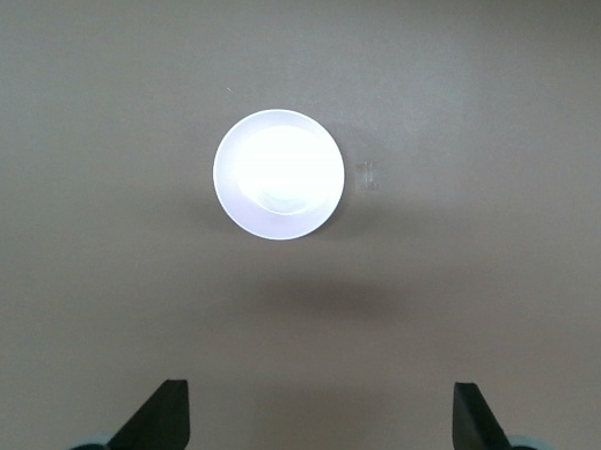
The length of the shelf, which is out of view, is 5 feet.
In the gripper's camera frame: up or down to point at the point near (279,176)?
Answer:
Up
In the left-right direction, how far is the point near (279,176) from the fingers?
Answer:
Left by 2.4 in
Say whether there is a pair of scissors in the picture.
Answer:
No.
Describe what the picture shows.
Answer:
A round white bowl-like object sits brightly lit on a plain grayish-brown surface, with two dark gripper fingers at the bottom edge.
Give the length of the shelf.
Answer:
5 feet.
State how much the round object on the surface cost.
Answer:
Can't tell from the photo.
